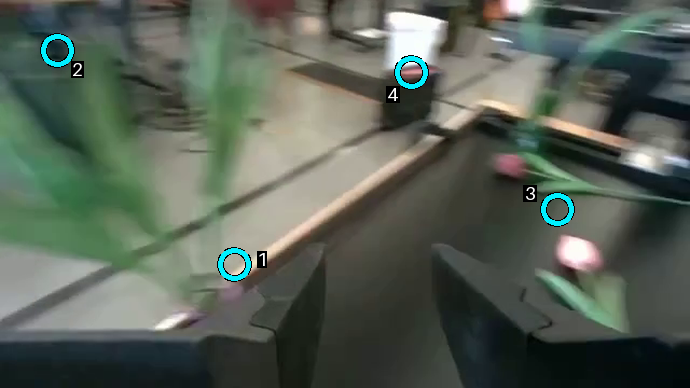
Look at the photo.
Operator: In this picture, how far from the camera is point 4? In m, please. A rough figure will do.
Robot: 2.4
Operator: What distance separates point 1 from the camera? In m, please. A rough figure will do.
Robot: 1.5
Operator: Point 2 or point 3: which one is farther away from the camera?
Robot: point 2
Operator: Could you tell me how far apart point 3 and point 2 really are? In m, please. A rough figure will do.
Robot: 2.4
